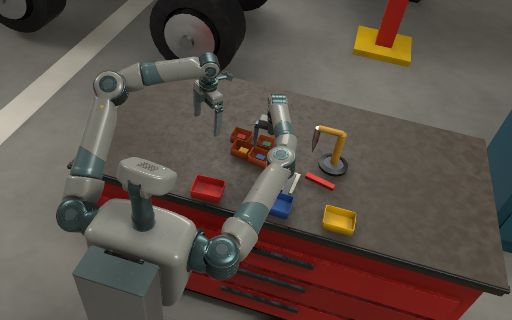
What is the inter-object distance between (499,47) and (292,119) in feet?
13.241

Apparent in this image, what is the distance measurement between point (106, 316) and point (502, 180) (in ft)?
8.540

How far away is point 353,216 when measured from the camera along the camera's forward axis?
187.0 cm

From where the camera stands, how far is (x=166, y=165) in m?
1.998

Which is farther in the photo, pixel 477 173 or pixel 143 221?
pixel 477 173

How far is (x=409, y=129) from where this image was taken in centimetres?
236.5

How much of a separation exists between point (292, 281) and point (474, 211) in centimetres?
89.1

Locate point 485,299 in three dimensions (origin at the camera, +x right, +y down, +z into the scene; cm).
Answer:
(142.8, 86.8, 275.4)

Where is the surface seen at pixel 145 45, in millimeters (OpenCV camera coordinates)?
(-1104, -1144, 4422)

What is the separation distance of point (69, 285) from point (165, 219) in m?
1.560

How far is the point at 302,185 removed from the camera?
1995mm

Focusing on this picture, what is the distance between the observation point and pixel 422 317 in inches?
80.87

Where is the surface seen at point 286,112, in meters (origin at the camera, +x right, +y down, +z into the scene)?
(0.121, -0.188, 1.749)

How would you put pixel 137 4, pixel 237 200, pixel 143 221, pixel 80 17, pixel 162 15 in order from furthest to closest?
pixel 137 4 > pixel 80 17 > pixel 162 15 > pixel 237 200 > pixel 143 221

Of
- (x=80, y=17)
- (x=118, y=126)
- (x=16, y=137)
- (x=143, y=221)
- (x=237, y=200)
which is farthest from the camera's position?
(x=80, y=17)

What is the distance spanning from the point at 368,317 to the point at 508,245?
1437 mm

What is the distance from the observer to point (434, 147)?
227.9 centimetres

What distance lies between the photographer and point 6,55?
13.334ft

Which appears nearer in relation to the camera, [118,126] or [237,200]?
[237,200]

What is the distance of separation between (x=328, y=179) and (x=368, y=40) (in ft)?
10.606

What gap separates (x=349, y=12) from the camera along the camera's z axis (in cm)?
541.6

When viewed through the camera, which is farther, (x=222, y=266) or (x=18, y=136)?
(x=18, y=136)

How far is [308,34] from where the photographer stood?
4921mm
